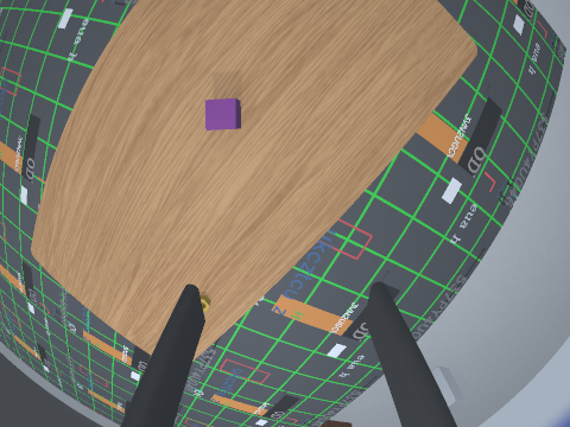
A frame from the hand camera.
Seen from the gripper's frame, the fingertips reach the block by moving five centimetres left, eight centimetres up and sixteen centimetres forward.
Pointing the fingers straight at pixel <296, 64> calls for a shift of one centimetre right and thirteen centimetres up.
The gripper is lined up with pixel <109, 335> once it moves thirty centimetres left and twenty-six centimetres down.
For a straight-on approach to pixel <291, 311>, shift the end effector one centimetre right and sixteen centimetres down.
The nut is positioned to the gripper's left.
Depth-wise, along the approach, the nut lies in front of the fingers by eighteen centimetres.
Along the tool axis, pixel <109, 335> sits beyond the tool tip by nineteen centimetres.
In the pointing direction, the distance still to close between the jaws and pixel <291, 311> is eighteen centimetres.
